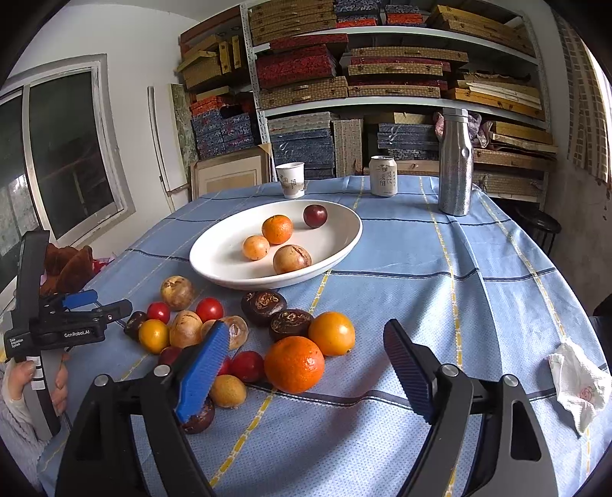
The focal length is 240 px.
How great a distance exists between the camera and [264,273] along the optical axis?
29.5 cm

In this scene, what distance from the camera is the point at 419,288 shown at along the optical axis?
24.3 cm

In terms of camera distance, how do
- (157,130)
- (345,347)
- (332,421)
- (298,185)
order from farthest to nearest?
(157,130), (298,185), (345,347), (332,421)

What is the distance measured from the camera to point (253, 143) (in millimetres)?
1429

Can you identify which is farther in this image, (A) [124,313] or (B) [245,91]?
(B) [245,91]

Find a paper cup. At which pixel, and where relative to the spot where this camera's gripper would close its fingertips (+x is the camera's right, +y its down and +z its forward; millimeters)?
[290, 179], offset (-43, -234, 424)

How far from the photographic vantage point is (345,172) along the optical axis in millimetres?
1367

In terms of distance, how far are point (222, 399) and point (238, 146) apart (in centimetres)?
165.3

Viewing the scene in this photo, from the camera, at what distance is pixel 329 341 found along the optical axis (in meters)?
0.176

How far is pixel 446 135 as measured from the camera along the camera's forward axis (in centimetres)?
33.5

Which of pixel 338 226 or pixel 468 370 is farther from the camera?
pixel 338 226

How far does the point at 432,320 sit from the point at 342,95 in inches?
51.73

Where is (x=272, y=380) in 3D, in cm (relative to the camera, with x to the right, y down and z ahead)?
(-2.5, 8.6, 15.3)

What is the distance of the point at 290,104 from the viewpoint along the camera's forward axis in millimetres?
1167

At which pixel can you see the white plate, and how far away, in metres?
(225,252), 0.361 metres

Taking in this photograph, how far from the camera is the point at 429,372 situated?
0.070 meters

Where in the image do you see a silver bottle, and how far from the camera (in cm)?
(455, 160), 34.3 cm

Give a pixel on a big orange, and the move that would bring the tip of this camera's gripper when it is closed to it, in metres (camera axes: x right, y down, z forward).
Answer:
(294, 364), offset (-0.010, 0.034, 0.021)

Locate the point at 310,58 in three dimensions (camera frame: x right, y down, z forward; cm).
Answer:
(1.7, -108.1, 91.5)

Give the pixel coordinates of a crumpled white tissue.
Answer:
(577, 382)

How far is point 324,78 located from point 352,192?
3.183ft

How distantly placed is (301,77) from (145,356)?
138.0 cm
